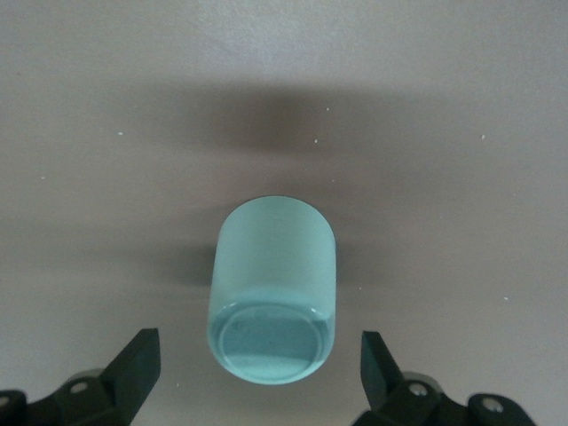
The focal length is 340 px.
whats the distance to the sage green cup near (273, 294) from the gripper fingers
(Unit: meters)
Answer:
It's 0.04 meters.
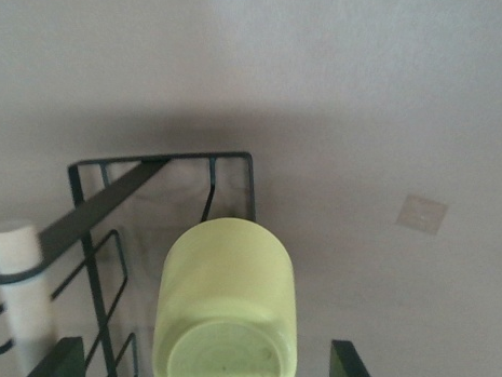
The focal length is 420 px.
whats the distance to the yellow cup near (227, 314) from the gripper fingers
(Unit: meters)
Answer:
It's 0.02 meters.
